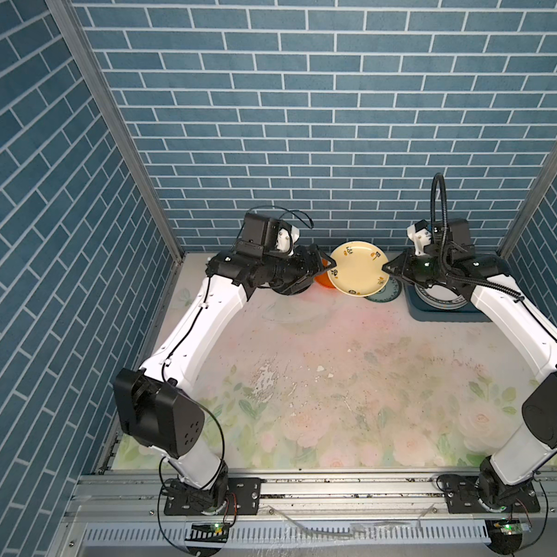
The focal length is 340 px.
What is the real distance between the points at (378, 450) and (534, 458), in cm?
35.9
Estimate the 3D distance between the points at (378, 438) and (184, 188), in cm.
92.9
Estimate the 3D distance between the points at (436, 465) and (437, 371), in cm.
24.5
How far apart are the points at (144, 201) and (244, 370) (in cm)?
62.6
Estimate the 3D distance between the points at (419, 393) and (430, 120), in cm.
73.0
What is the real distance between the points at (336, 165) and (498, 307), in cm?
65.0
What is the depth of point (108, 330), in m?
0.888
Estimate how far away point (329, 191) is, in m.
1.093
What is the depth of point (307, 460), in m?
0.805
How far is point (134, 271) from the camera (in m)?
1.015
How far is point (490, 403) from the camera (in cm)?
89.3
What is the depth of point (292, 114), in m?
0.904
